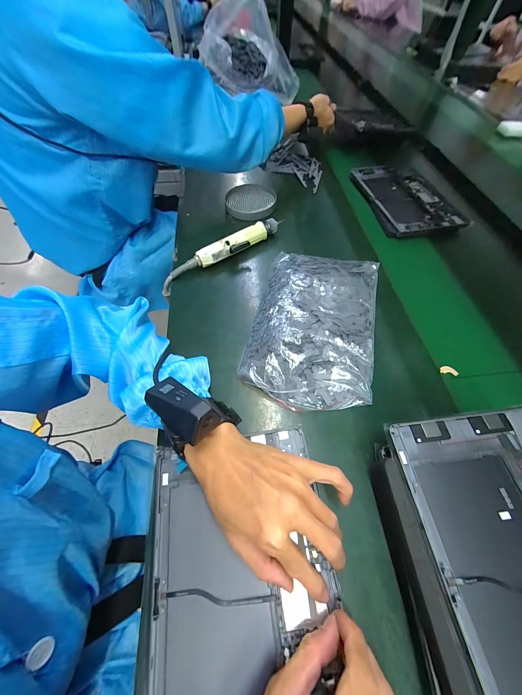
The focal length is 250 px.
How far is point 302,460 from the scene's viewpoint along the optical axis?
239 millimetres

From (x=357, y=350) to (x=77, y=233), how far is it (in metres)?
0.64

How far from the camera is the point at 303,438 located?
0.29 m

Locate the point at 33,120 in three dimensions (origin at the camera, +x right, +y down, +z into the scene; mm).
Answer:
(-363, -362, 400)

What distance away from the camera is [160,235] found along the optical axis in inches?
25.93

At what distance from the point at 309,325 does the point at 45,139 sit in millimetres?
536

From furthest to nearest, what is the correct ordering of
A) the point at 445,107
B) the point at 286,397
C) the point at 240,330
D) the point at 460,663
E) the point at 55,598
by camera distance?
the point at 445,107, the point at 240,330, the point at 286,397, the point at 55,598, the point at 460,663

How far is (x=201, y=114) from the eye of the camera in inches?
17.79

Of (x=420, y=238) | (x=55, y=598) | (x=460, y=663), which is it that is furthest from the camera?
(x=420, y=238)

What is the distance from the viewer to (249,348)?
0.37 meters

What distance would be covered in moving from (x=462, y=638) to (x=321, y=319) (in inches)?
12.99

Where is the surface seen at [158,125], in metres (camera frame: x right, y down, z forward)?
(-0.179, -0.390, 0.439)

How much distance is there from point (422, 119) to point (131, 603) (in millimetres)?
2023

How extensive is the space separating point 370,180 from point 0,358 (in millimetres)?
772

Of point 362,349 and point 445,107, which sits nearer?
point 362,349

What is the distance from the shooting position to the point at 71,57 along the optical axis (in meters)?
0.34

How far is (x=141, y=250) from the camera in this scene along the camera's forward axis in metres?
0.64

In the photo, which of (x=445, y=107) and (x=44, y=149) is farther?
(x=445, y=107)

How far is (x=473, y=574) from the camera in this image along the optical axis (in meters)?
0.21

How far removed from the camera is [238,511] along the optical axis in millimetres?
207

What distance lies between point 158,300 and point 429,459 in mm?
693

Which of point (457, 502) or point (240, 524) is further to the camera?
point (457, 502)

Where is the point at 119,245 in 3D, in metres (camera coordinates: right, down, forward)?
(-0.353, -0.254, 0.625)
